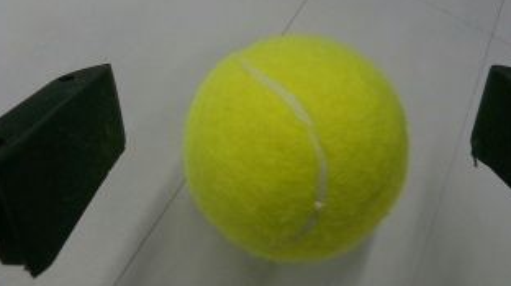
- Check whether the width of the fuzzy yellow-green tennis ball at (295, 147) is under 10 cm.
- Yep
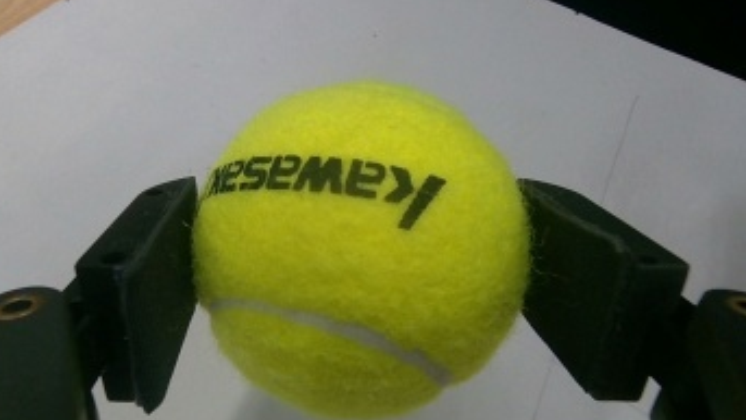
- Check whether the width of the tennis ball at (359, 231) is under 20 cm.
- Yep
